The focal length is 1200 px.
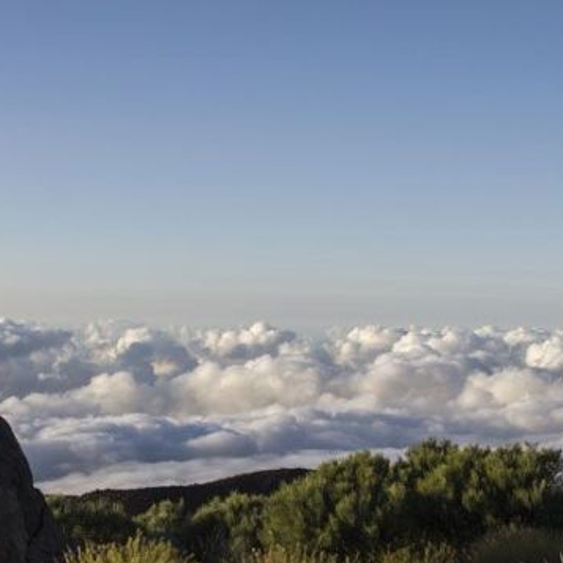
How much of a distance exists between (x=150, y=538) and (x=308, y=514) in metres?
3.34

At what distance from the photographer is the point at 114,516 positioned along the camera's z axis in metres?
21.6

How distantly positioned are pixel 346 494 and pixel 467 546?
1.88 m

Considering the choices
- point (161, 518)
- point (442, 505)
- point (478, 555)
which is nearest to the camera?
point (478, 555)

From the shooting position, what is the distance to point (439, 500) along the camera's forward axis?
16005 mm

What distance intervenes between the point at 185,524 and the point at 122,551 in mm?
7287

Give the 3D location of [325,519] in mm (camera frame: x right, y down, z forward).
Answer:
(598, 3230, 16181)

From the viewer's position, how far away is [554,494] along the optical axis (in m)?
16.0

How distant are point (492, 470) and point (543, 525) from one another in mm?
1051

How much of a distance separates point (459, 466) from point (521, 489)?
1.03 metres

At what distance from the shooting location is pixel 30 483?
1594 centimetres

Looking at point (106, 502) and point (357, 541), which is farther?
point (106, 502)

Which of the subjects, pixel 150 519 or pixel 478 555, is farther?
pixel 150 519

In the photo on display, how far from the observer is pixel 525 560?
13.1m

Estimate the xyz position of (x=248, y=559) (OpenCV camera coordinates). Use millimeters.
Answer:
(-412, 3460, 14858)

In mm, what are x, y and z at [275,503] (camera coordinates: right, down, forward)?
(-89, 3155, 16933)

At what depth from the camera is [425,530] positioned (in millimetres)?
15874

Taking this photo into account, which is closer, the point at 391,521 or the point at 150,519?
the point at 391,521

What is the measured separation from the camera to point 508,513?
52.3 feet

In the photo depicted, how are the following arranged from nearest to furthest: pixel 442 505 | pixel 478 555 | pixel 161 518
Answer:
pixel 478 555, pixel 442 505, pixel 161 518

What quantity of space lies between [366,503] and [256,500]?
481 centimetres

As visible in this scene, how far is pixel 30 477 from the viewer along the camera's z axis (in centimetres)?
1601

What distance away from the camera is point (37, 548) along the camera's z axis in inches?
595
